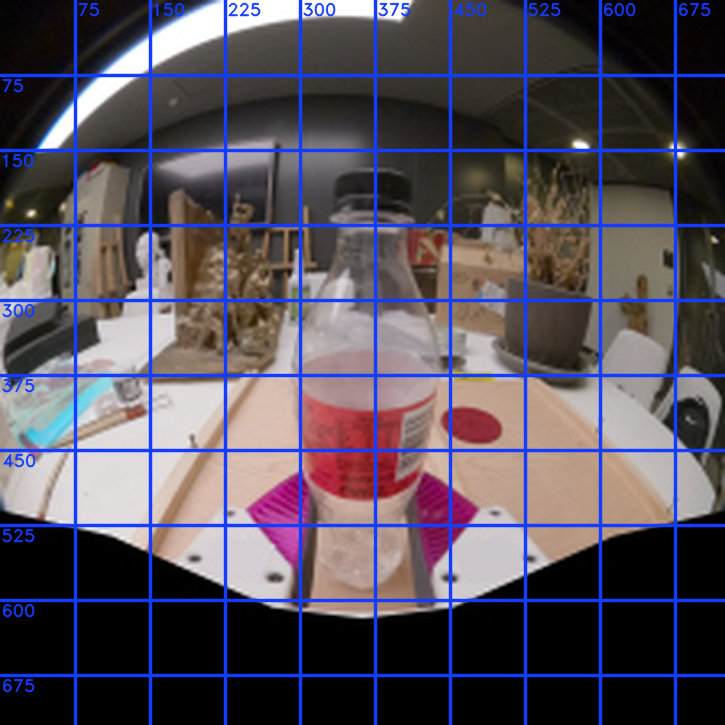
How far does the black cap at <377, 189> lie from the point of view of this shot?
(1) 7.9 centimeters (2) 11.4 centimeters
(1) 7.9 centimeters
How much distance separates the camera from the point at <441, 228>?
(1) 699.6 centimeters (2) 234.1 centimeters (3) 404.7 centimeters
(2) 234.1 centimeters
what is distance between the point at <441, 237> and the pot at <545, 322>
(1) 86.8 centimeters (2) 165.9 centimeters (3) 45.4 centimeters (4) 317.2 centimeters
(2) 165.9 centimeters
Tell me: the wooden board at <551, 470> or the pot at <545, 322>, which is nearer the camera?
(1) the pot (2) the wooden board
(2) the wooden board
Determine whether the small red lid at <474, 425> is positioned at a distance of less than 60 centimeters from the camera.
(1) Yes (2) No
(1) Yes
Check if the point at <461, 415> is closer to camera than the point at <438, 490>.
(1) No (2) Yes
(1) No
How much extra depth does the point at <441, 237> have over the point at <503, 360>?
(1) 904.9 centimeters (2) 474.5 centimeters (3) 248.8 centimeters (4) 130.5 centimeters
(4) 130.5 centimeters
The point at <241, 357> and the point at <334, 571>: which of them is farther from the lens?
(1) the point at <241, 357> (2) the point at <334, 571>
(1) the point at <241, 357>
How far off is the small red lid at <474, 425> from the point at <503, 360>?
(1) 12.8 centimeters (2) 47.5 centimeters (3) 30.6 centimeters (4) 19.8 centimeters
(3) 30.6 centimeters
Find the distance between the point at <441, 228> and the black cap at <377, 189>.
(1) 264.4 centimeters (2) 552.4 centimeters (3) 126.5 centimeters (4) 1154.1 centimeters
(1) 264.4 centimeters
